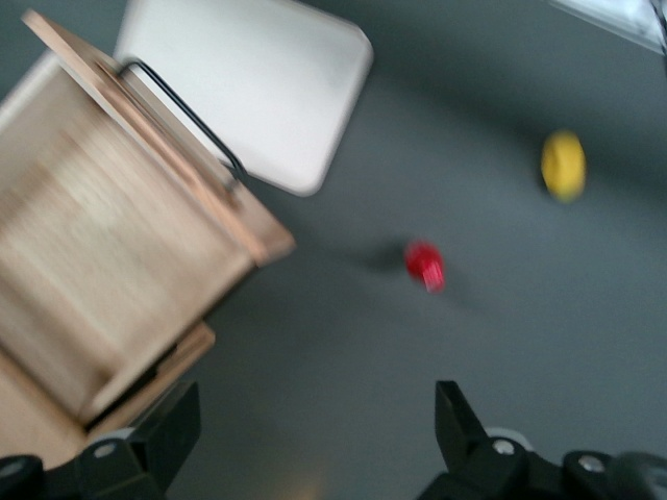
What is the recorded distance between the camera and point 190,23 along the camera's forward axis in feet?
2.08

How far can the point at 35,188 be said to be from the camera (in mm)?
428

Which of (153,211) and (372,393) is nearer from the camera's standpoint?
(153,211)

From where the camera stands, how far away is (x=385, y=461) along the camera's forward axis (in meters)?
0.71

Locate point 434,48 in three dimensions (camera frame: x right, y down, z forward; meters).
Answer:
(0.145, -0.306, 0.603)

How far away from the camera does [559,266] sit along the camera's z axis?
63.1 cm

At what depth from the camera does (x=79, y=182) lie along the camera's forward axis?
0.43 metres

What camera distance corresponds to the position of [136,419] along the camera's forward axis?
1.790 ft

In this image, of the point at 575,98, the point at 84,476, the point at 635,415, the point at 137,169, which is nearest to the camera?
the point at 84,476

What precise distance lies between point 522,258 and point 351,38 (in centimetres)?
43.8

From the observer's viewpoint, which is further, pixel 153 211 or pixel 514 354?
pixel 514 354

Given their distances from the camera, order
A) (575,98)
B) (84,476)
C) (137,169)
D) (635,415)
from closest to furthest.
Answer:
1. (84,476)
2. (137,169)
3. (575,98)
4. (635,415)

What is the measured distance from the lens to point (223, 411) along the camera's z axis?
72.4 cm

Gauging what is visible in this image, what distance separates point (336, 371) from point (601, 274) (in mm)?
457

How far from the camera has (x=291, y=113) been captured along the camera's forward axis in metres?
0.65

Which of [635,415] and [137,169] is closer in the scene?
[137,169]

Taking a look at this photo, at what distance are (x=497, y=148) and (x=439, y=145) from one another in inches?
3.50

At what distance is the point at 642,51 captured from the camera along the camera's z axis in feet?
1.89

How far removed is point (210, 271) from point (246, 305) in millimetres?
273

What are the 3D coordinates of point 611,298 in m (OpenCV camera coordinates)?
(0.433, 0.076, 0.631)

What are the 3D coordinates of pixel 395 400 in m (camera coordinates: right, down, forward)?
(0.099, 0.258, 0.690)

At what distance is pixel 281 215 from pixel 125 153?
0.28 meters

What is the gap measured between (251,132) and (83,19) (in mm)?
325
